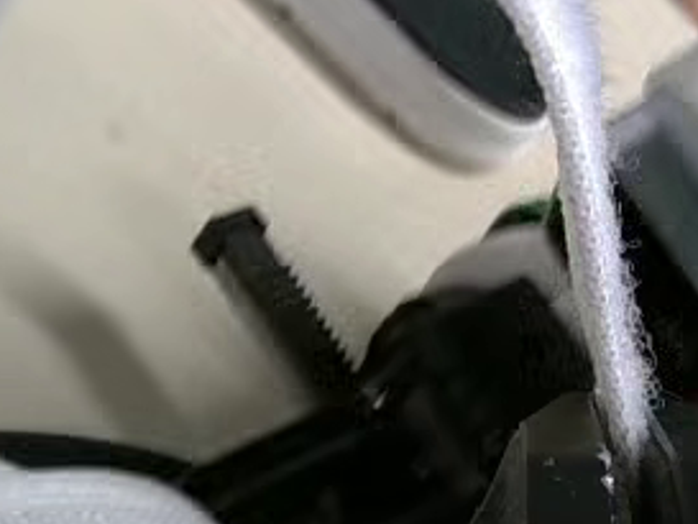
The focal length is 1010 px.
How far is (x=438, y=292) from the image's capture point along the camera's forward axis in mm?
179

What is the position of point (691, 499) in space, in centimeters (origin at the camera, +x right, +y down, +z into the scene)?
(2.4, 1.7, 6.7)

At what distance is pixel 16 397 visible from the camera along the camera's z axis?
0.653 feet

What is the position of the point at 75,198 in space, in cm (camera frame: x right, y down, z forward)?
(-5.9, -1.3, 23.8)

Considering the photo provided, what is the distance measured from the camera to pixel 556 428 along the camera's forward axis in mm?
80

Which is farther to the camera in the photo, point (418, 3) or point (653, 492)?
point (418, 3)

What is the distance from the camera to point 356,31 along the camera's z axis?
1.015ft

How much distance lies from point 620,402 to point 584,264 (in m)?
0.016

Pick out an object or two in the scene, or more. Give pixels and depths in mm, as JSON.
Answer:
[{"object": "white strap", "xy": [573, 116], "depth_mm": 88}]

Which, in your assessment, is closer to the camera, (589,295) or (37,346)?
(589,295)

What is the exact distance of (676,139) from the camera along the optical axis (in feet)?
0.405

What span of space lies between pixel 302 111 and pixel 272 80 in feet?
0.040

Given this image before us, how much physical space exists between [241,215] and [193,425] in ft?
0.153

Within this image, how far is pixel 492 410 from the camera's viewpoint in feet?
0.504

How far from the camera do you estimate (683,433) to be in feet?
0.248

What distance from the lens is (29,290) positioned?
0.708ft

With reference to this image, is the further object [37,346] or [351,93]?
[351,93]

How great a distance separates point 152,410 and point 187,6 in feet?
0.448
